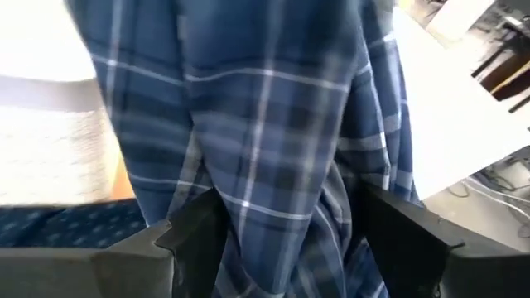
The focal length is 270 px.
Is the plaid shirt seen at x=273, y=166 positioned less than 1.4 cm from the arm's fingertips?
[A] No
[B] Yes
A
